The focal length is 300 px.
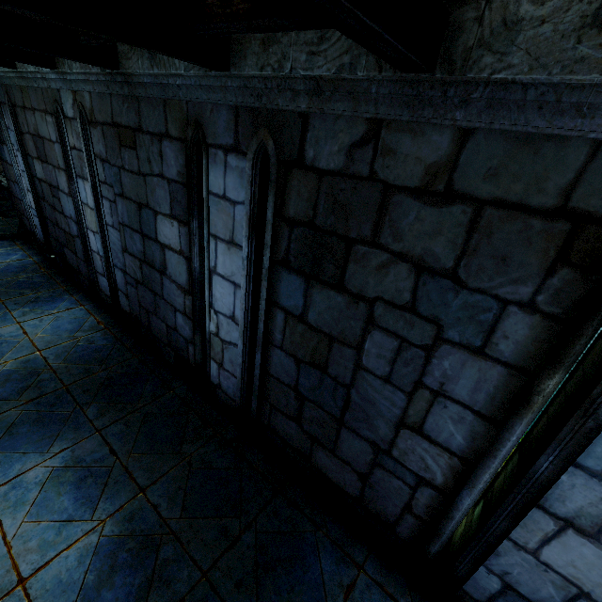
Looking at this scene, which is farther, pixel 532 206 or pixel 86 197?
pixel 86 197

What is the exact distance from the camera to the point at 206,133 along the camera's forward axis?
9.89 ft

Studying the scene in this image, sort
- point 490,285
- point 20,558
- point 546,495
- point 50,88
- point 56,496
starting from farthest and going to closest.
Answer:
point 50,88
point 56,496
point 20,558
point 546,495
point 490,285

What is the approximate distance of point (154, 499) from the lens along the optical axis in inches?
132

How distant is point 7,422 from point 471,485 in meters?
5.36

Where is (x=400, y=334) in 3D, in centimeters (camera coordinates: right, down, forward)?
(78, 26, 236)

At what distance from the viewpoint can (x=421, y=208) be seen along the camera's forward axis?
78.2 inches

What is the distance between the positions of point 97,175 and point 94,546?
493 cm

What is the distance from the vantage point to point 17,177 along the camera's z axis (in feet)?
25.3

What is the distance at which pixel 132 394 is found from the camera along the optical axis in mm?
4551

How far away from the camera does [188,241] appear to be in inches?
149

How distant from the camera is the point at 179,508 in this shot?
330 centimetres

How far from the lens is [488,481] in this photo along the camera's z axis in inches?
90.8

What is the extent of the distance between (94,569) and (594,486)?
405 centimetres

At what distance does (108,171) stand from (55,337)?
3.14 meters

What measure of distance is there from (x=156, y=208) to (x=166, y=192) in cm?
37

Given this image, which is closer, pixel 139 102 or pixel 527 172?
pixel 527 172

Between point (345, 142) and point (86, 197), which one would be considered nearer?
point (345, 142)

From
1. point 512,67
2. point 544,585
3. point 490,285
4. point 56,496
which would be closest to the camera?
point 512,67

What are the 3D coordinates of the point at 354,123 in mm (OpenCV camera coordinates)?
(369, -1230, 2088)

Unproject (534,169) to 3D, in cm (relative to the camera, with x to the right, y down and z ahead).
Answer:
(123, -69, 159)

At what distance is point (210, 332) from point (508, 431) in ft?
11.2

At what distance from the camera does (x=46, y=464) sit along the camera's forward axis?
138 inches
